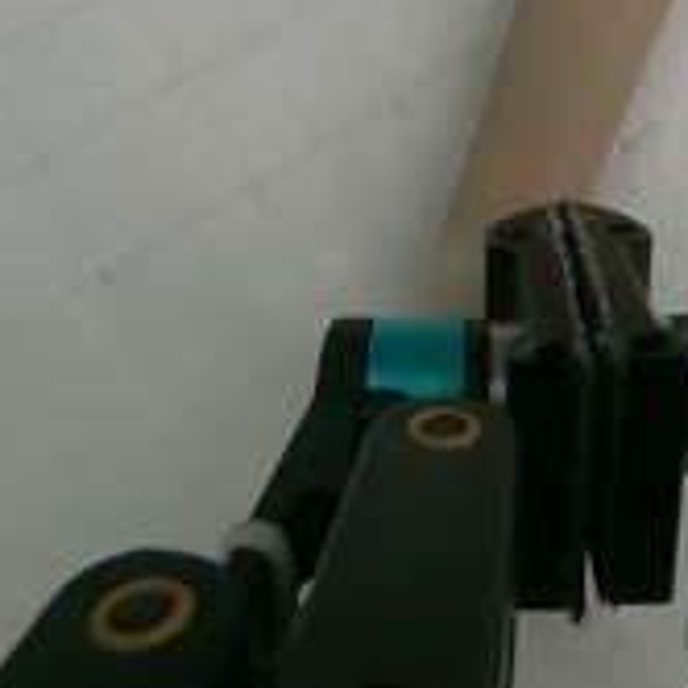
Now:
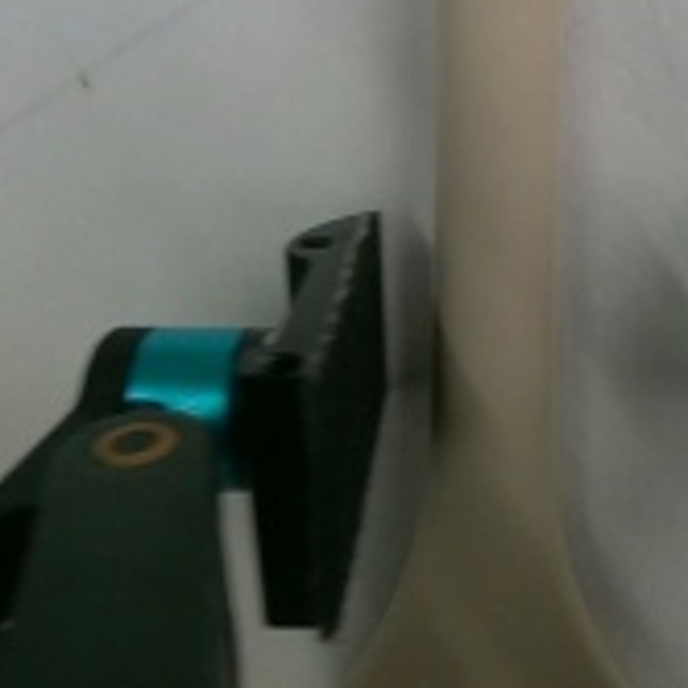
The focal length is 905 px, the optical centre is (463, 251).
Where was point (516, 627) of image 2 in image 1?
out of view
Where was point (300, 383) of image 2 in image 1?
on the gripper
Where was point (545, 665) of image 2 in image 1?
out of view
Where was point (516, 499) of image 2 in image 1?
out of view
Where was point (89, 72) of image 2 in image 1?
out of view
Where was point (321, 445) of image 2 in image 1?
on the gripper
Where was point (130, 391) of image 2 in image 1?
on the gripper
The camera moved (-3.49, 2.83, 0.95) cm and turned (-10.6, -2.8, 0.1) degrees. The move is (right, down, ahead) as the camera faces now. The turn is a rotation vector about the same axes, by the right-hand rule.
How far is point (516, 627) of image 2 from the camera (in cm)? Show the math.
In image 1: out of view, so can't triangulate
Depth ~ 8.7 cm
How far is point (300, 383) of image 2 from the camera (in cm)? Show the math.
In image 1: it moves with the camera, so can't triangulate
Depth ~ 6.6 cm
